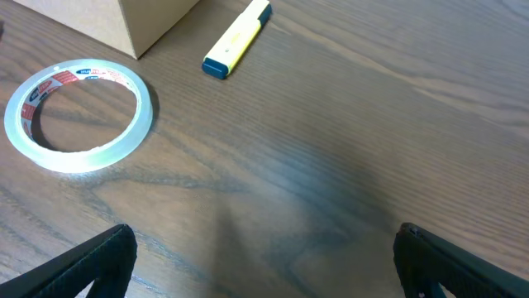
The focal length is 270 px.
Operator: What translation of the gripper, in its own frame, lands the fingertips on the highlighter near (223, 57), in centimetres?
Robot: 3.5 left, then 4.5 up, then 17.8 forward
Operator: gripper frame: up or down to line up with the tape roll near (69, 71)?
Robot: up
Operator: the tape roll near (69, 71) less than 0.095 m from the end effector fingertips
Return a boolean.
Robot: False
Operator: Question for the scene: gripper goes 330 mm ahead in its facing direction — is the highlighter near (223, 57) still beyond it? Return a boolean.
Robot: False
